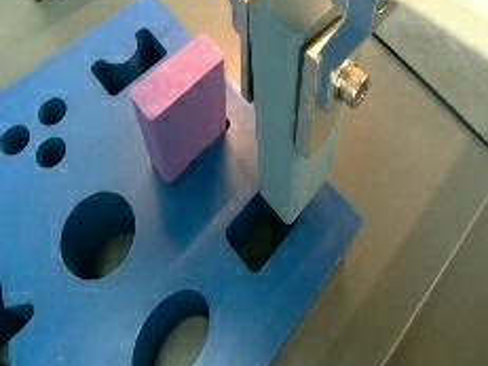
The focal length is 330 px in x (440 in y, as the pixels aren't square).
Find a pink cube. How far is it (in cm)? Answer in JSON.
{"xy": [178, 104], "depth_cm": 17.9}
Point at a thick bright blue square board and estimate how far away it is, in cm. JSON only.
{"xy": [85, 343], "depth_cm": 17.3}
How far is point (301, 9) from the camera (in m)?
0.12
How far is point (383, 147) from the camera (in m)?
0.30
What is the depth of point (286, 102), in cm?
13.8
